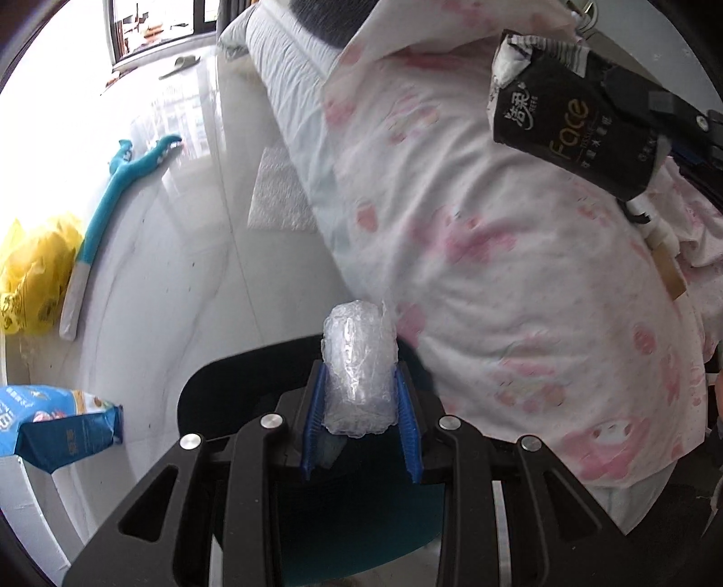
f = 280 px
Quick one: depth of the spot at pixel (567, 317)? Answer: Approximately 13 centimetres
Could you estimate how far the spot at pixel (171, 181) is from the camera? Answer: Approximately 57 centimetres
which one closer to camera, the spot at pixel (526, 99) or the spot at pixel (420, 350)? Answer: The spot at pixel (526, 99)
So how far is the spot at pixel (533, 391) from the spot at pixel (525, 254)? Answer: Approximately 8 centimetres
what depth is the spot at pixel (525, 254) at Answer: Approximately 14 centimetres
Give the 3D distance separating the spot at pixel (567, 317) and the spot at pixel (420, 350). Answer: Approximately 13 centimetres
